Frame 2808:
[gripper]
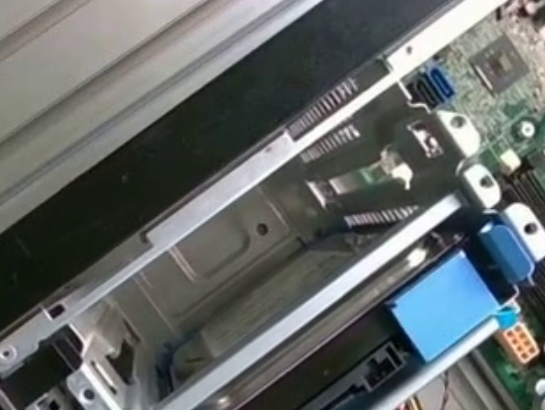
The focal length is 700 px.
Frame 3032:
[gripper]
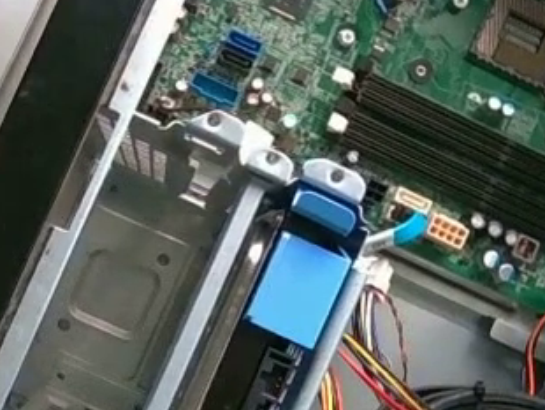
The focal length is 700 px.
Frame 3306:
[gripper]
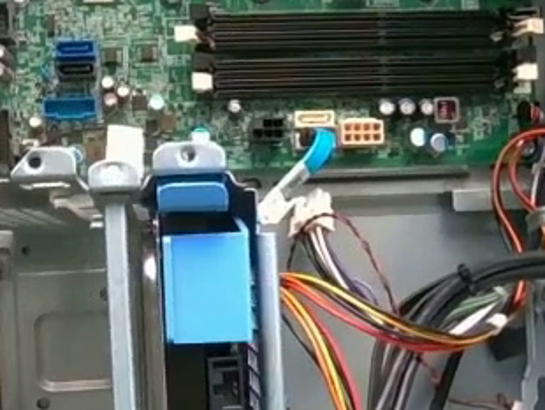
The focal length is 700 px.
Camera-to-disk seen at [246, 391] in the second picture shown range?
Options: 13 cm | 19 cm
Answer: 19 cm
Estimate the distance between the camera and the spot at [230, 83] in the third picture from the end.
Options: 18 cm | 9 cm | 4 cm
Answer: 18 cm
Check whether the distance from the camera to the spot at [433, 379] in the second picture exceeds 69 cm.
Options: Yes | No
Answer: No
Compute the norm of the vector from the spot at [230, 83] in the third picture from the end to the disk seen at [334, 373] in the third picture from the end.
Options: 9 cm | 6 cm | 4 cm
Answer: 9 cm
